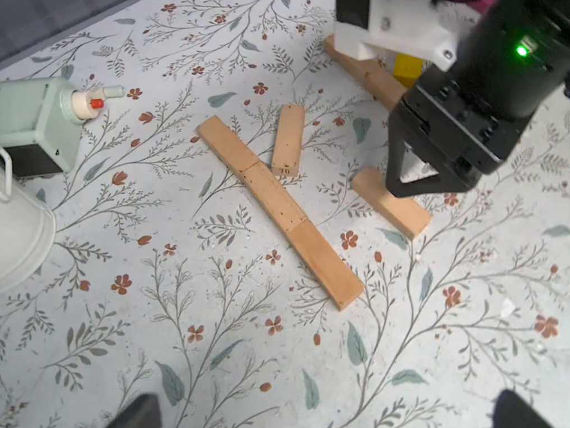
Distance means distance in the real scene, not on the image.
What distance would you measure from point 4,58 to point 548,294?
65.9 cm

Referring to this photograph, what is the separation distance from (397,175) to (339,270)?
9.0 centimetres

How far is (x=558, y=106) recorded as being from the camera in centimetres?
37.3

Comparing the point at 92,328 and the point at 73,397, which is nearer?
the point at 73,397

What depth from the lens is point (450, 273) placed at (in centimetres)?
30.8

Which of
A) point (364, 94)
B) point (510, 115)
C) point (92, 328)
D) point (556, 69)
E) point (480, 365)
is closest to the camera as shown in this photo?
point (556, 69)

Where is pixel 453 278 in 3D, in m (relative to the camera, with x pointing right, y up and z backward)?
(0.141, -0.050, -0.306)

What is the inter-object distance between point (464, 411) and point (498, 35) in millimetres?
233

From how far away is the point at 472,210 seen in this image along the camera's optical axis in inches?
13.07

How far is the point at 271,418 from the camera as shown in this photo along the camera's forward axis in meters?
0.28

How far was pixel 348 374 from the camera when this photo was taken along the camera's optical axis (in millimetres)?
284

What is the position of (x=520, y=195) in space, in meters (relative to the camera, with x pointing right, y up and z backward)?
(0.220, 0.016, -0.332)

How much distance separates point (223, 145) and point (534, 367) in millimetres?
316

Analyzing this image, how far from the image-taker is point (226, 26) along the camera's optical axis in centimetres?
48.0

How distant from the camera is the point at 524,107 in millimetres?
182

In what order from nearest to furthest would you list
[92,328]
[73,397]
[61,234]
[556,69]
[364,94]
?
[556,69], [73,397], [92,328], [61,234], [364,94]

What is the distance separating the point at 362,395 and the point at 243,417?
8.6cm

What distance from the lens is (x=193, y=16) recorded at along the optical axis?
0.49 metres

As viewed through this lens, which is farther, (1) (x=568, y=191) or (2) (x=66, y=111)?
(2) (x=66, y=111)

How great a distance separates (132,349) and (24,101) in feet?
0.78

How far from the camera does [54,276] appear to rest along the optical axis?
349mm

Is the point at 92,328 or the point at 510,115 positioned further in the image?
the point at 92,328

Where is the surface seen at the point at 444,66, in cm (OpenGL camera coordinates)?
(8.9, 7.7, -19.9)
